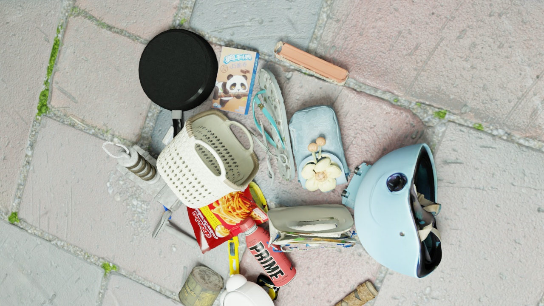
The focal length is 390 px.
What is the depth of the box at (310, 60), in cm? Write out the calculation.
Edge pixels: (274, 47), (346, 80)
Real size parallel to the image plane ≈ 18.2 cm
Size in pixels = sqrt((346 - 274)^2 + (80 - 47)^2) = 79 px
Distance from the camera = focal length * real size / size in pixels = 390 * 18.2 / 79 = 89.8 cm
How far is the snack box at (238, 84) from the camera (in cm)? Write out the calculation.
Edge pixels: (240, 49), (229, 111)
Real size parallel to the image plane ≈ 15.3 cm
Size in pixels = sqrt((240 - 229)^2 + (111 - 49)^2) = 63 px
Distance from the camera = focal length * real size / size in pixels = 390 * 15.3 / 63 = 94.7 cm
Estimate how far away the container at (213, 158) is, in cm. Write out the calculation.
Edge pixels: (242, 124), (178, 199)
Real size parallel to the image plane ≈ 21.5 cm
Size in pixels = sqrt((242 - 178)^2 + (199 - 124)^2) = 99 px
Distance from the camera = focal length * real size / size in pixels = 390 * 21.5 / 99 = 84.7 cm
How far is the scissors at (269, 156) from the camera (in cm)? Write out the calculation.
Edge pixels: (249, 128), (272, 183)
Real size parallel to the image plane ≈ 13.9 cm
Size in pixels = sqrt((272 - 249)^2 + (183 - 128)^2) = 60 px
Distance from the camera = focal length * real size / size in pixels = 390 * 13.9 / 60 = 90.3 cm
